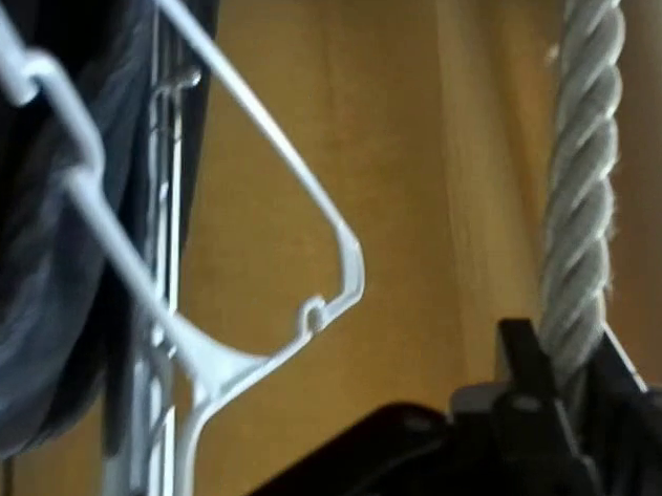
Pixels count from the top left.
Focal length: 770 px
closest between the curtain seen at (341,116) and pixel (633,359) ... pixel (633,359)
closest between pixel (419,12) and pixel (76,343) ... pixel (76,343)
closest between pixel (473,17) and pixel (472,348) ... pixel (472,348)
